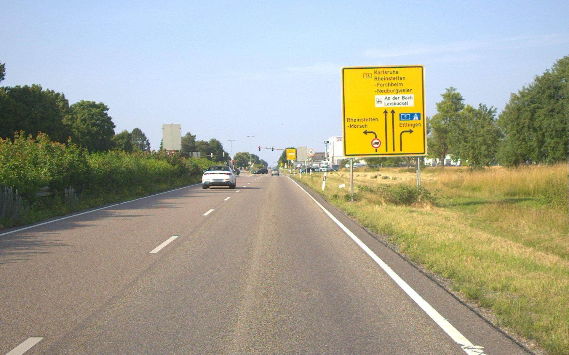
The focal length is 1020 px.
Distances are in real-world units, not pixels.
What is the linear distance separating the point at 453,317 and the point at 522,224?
16089 millimetres

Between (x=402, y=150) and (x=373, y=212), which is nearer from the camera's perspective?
(x=373, y=212)

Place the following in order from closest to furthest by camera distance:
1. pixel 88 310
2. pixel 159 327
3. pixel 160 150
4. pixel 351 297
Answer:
pixel 159 327
pixel 88 310
pixel 351 297
pixel 160 150

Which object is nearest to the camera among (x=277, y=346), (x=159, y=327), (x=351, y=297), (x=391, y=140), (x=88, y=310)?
(x=277, y=346)

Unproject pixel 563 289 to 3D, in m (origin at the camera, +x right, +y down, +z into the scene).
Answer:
(3.33, 1.36, 12.02)

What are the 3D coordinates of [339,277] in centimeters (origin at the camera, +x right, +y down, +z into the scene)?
(76, 137, 1344)

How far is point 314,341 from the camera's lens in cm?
869

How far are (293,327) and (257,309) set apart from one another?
1.31 metres

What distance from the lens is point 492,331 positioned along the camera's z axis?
917 centimetres

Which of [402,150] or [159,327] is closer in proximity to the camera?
[159,327]

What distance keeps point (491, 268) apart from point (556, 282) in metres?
1.71

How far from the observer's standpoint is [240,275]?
13.7m

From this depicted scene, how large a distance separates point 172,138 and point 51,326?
70.7 metres

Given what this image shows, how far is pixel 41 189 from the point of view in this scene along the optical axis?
27619mm

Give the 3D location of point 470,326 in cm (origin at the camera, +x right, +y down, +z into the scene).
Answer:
(175, 142, 950)

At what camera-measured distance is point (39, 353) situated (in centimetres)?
801

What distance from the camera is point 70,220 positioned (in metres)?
25.6

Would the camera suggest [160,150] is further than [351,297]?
Yes

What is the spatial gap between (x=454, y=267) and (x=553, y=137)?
68336 millimetres

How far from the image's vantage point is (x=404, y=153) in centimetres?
3643

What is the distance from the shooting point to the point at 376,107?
36.5m

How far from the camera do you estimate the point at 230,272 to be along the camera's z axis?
45.8ft

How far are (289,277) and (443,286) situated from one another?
2.05 m
